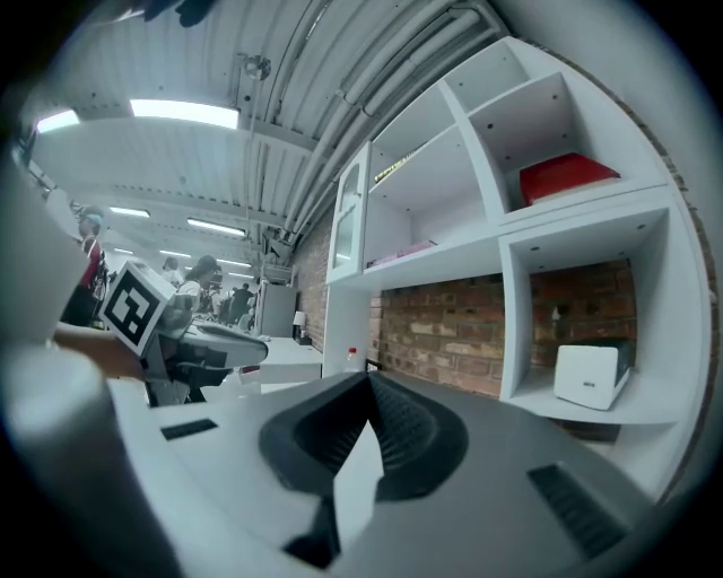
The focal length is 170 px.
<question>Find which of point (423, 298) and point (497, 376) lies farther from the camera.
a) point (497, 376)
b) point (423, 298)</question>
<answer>b</answer>
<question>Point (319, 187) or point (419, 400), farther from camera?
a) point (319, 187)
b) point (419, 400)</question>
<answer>a</answer>
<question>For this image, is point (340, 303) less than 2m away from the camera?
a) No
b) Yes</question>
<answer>b</answer>
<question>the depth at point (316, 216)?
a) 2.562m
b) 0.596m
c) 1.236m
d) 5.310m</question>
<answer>a</answer>
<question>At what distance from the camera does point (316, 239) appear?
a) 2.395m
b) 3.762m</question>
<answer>a</answer>
